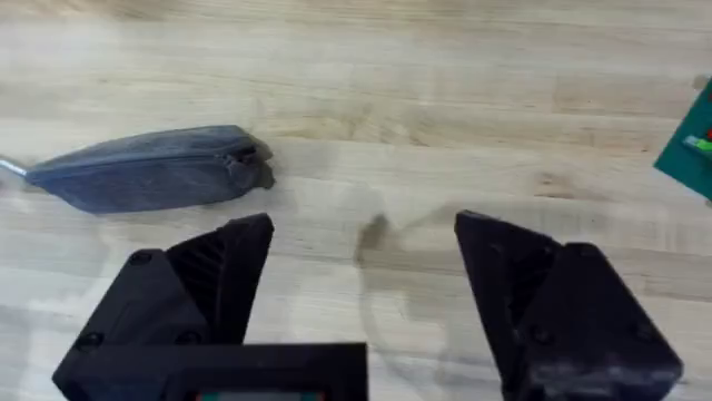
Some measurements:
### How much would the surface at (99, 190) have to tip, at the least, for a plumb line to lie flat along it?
approx. 27 deg

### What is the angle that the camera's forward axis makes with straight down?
approx. 9 deg

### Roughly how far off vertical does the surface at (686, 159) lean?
approx. 87 deg

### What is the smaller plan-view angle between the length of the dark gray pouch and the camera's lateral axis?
approx. 10 deg

